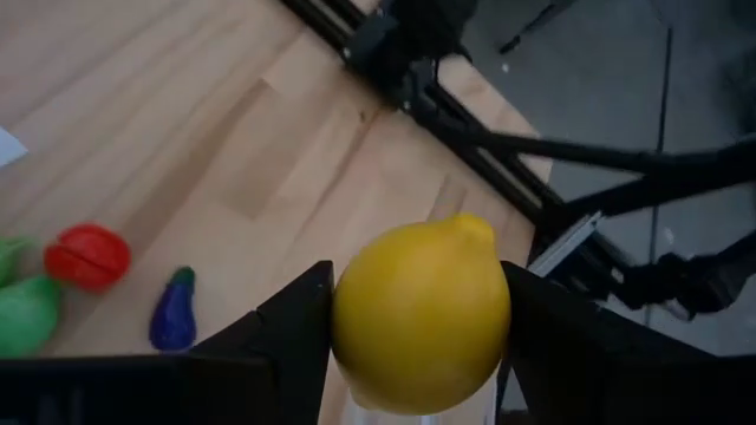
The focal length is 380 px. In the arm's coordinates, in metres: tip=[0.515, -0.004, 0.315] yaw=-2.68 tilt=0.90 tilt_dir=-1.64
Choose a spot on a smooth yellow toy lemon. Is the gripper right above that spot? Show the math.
Smooth yellow toy lemon: at (422, 318)
Spot straight below the gripper: (416, 282)
Offset right in the picture ≈ -0.013 m
Offset up in the picture ≈ -0.013 m
Picture right, in the arm's axes = (cos(yaw), sin(yaw)) = (cos(-2.68), sin(-2.68)) = (-0.895, -0.445)
Picture up, in the arm's axes = (-sin(yaw), cos(yaw)) = (0.445, -0.895)
Move = offset right × picture right + offset up × picture up = -0.013 × (-0.895, -0.445) + (-0.013) × (0.445, -0.895) = (0.006, 0.017) m
Target = tip + move = (0.515, -0.004) + (0.006, 0.017) = (0.521, 0.013) m
Distance to move = √(0.006² + 0.017²) = 0.018 m
Lined up (within 0.02 m)? 0.018 < 0.02, so yes
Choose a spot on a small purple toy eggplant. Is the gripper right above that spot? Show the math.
Small purple toy eggplant: at (173, 327)
Spot straight below the gripper: (416, 282)
Offset right in the picture ≈ -0.039 m
Offset up in the picture ≈ 0.012 m (measured parallel to the ground, though from here the point appears below the landing spot)
Picture right, in the arm's axes = (cos(yaw), sin(yaw)) = (cos(-2.68), sin(-2.68)) = (-0.895, -0.445)
Picture up, in the arm's axes = (-sin(yaw), cos(yaw)) = (0.445, -0.895)
Move = offset right × picture right + offset up × picture up = -0.039 × (-0.895, -0.445) + 0.012 × (0.445, -0.895) = (0.040, 0.007) m
Target = tip + move = (0.515, -0.004) + (0.040, 0.007) = (0.555, 0.003) m
Distance to move = √(0.040² + 0.007²) = 0.041 m
Lined up (within 0.02 m)? 0.041 ≥ 0.02, so no
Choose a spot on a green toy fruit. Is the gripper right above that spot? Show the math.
Green toy fruit: at (26, 315)
Spot straight below the gripper: (416, 282)
Offset right in the picture ≈ -0.132 m
Offset up in the picture ≈ 0.013 m (measured parallel to the ground, though from here the point appears below the landing spot)
Picture right, in the arm's axes = (cos(yaw), sin(yaw)) = (cos(-2.68), sin(-2.68)) = (-0.895, -0.445)
Picture up, in the arm's axes = (-sin(yaw), cos(yaw)) = (0.445, -0.895)
Move = offset right × picture right + offset up × picture up = -0.132 × (-0.895, -0.445) + 0.013 × (0.445, -0.895) = (0.124, 0.047) m
Target = tip + move = (0.515, -0.004) + (0.124, 0.047) = (0.639, 0.043) m
Distance to move = √(0.124² + 0.047²) = 0.133 m
Lined up (within 0.02 m)? 0.133 ≥ 0.02, so no
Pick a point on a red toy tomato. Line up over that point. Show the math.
Red toy tomato: at (89, 256)
Spot straight below the gripper: (416, 282)
Offset right in the picture ≈ -0.107 m
Offset up in the picture ≈ 0.057 m
Picture right, in the arm's axes = (cos(yaw), sin(yaw)) = (cos(-2.68), sin(-2.68)) = (-0.895, -0.445)
Picture up, in the arm's axes = (-sin(yaw), cos(yaw)) = (0.445, -0.895)
Move = offset right × picture right + offset up × picture up = -0.107 × (-0.895, -0.445) + 0.057 × (0.445, -0.895) = (0.121, -0.003) m
Target = tip + move = (0.515, -0.004) + (0.121, -0.003) = (0.636, -0.007) m
Distance to move = √(0.121² + (-0.003)²) = 0.121 m
Already lined up (within 0.02 m)? 0.121 ≥ 0.02, so no
